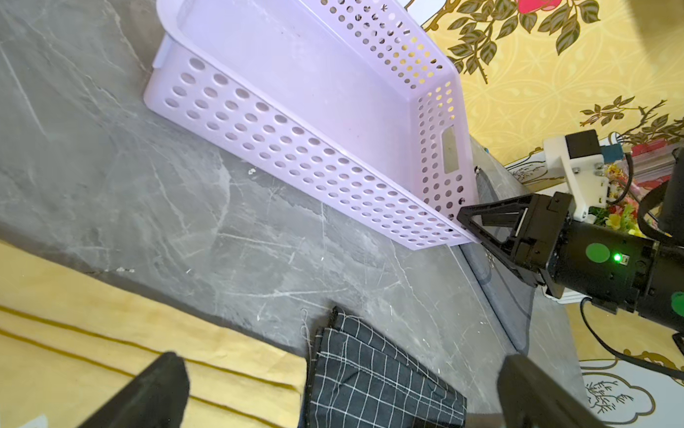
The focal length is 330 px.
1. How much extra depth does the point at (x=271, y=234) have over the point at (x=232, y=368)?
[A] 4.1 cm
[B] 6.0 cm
[B]
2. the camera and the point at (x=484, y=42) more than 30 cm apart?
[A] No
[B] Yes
[B]
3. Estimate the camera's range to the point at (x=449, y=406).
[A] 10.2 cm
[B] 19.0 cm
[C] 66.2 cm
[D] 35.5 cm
[D]
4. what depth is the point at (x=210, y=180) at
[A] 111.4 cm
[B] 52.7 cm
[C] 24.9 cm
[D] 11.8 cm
[C]
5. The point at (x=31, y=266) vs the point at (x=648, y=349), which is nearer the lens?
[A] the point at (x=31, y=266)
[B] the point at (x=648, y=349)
[A]
